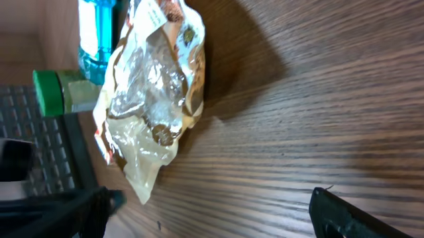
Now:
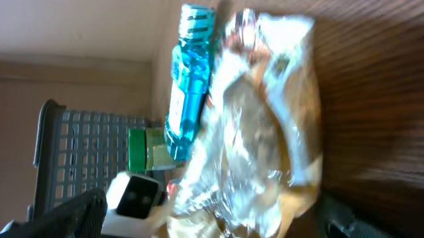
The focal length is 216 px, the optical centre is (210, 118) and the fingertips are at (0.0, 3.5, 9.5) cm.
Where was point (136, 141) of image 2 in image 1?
[48, 80]
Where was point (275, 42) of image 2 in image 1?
out of view
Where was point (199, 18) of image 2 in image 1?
out of view
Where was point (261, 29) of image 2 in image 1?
out of view
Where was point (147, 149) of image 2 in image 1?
[62, 89]
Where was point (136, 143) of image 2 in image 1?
[48, 82]
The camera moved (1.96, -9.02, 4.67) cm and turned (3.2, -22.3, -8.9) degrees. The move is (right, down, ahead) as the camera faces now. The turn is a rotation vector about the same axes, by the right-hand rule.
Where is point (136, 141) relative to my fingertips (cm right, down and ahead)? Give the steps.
Same point in image 1: (48, 80)
Lens distortion: small
Without the rotation = (48, 80) rotated by (-3.2, 22.3, 8.9) degrees = (160, 83)
Disparity in y = 83 - 141 = -58 px
Pixels from centre = 83 - 118 = -35 px
Depth = (focal length · move down - pixels from centre · move ahead) / disparity = (216 · (-9.02) - (-35) · 4.67) / (-58) = (-1948.32 - (-163.45)) / (-58) = -1784.87 / (-58) = 30.8 cm
Right of the camera = (x - centre x) · depth / focal length = (136 - 210) · 30.8 / 216 = -10.6 cm
Down from the camera = (y - centre y) · depth / focal length = (141 - 118) · 30.8 / 216 = 3.3 cm
Offset = (right, down, depth) - fingertips = (-10.6, 3.3, 30.8) - (0.0, 3.5, 9.5) = (-10.6, -0.2, 21.3) cm
Would the fingertips close on that exact spot? no
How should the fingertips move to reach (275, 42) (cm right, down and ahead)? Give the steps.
Same point in image 1: out of view, so can't triangulate
Estimated depth ≈ 10.7 cm
Right of the camera = (x - centre x) · depth / focal length = (275 - 210) · 10.7 / 216 = 3.2 cm
Down from the camera = (y - centre y) · depth / focal length = (42 - 118) · 10.7 / 216 = -3.8 cm
Offset = (right, down, depth) - fingertips = (3.2, -3.8, 10.7) - (0.0, 3.5, 9.5) = (3.2, -7.3, 1.2) cm
Would the fingertips close on that exact spot? no
